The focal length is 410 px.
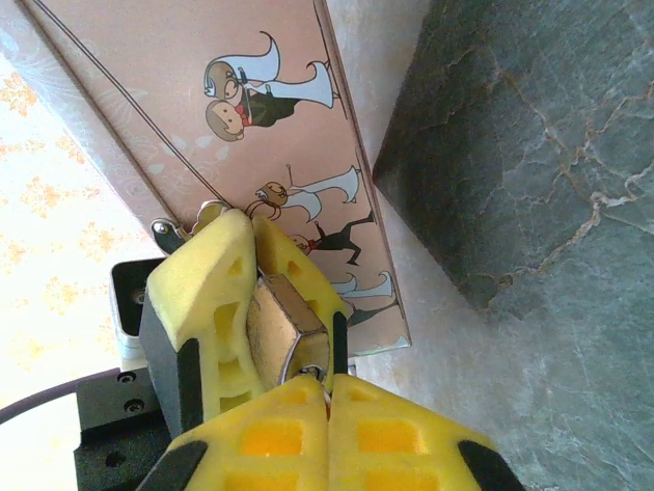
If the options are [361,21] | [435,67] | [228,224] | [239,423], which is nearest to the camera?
[239,423]

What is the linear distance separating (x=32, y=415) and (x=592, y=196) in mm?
739

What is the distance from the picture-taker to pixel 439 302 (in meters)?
0.241

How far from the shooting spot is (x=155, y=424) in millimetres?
142

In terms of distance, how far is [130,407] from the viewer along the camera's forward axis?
5.66 inches

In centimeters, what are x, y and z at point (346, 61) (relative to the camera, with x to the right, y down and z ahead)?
(1.8, -17.0, 37.3)

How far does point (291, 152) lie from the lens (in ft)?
0.452

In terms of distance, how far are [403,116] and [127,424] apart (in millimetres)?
217

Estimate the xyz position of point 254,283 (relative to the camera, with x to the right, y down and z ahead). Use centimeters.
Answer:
(-2.0, 1.1, 11.3)

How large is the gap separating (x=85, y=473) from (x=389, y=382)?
1.003ft

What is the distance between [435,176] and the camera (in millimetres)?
221

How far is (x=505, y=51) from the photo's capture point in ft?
0.477

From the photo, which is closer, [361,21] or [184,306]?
[184,306]

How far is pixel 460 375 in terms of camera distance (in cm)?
22.8

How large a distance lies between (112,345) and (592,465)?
0.619 metres

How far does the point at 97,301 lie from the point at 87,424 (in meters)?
0.521

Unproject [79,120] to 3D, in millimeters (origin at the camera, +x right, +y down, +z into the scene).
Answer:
(-78, -39, 127)

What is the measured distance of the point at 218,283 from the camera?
0.355 ft

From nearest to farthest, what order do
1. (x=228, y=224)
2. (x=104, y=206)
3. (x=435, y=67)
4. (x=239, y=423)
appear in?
(x=239, y=423) → (x=228, y=224) → (x=435, y=67) → (x=104, y=206)

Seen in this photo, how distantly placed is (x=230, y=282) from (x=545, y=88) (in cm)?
11.5

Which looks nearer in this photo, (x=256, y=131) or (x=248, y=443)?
(x=248, y=443)

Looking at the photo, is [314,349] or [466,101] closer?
[314,349]

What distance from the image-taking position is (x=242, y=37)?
0.370 feet
